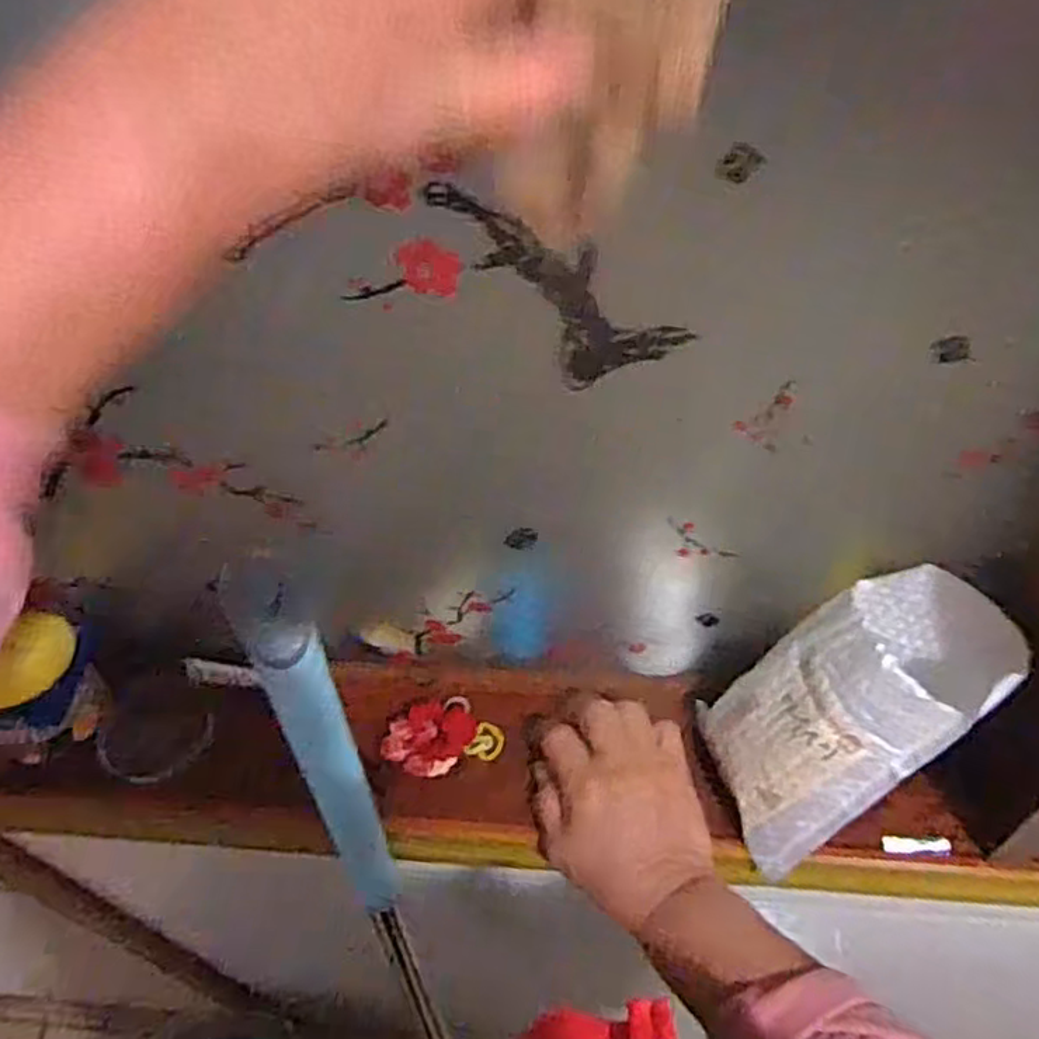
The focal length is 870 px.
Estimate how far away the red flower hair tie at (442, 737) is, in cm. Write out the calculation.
Endpoints: (381, 758), (500, 728)
Physical span ≈ 8.9 cm
Apparent span = sqrt((500 - 381)^2 + (758 - 728)^2) = 123 px
Distance = focal length * physical span / apparent span = 870 * 8.9 / 123 = 63.0 cm
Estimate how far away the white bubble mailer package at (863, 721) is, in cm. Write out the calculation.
Endpoints: (744, 842), (1019, 627)
Physical span ≈ 21.4 cm
Apparent span = sqrt((1019 - 744)^2 + (842 - 627)^2) = 349 px
Distance = focal length * physical span / apparent span = 870 * 21.4 / 349 = 53.3 cm
